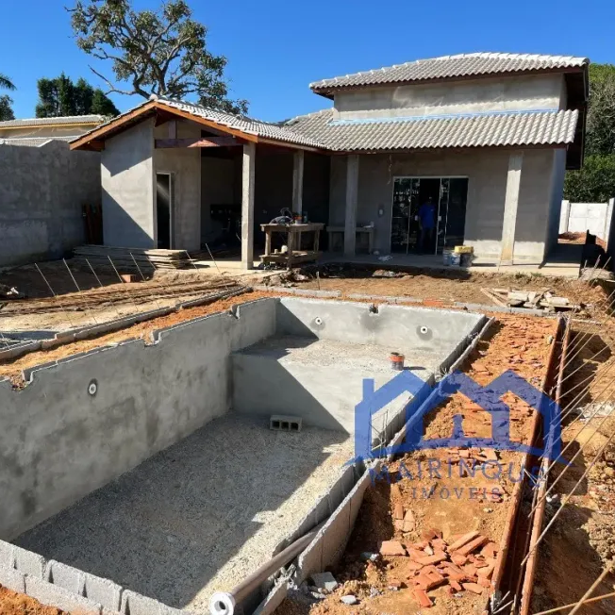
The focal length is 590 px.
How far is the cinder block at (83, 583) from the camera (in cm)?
292.4
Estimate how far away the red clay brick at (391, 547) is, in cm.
449.2
